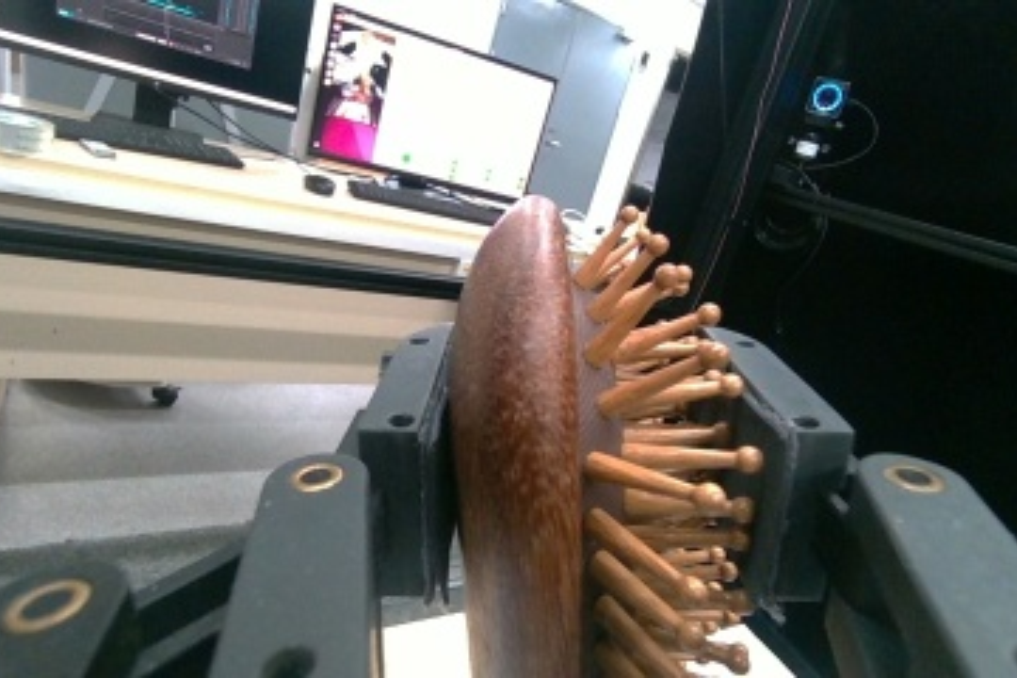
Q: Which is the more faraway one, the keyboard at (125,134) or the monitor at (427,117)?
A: The monitor is the farther one.
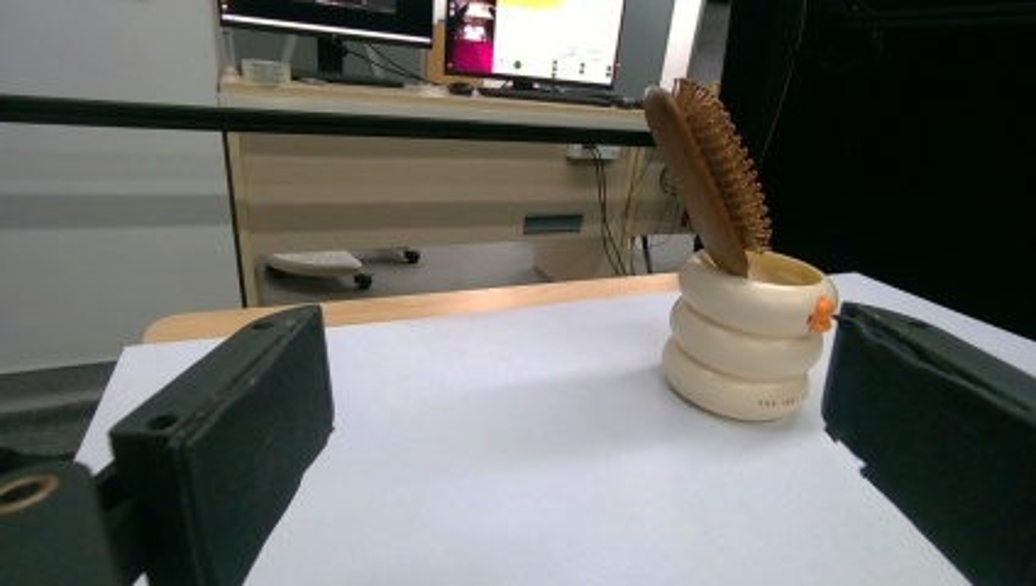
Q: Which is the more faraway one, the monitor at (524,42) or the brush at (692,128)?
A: The monitor is the farther one.
